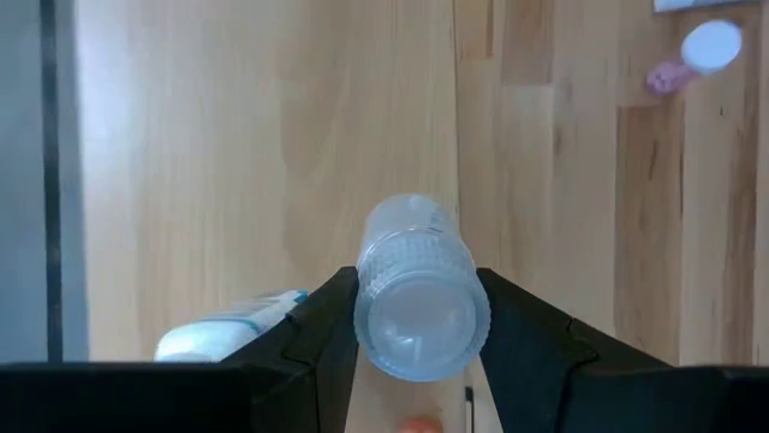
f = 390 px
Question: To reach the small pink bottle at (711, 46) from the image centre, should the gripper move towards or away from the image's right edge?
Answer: Towards.

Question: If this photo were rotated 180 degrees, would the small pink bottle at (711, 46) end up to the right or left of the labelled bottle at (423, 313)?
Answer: Left.

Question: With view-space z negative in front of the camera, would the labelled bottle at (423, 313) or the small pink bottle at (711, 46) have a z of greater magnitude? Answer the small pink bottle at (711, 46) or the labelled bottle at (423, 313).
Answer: The small pink bottle.

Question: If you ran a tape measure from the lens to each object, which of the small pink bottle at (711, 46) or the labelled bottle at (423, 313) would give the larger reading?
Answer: The small pink bottle.

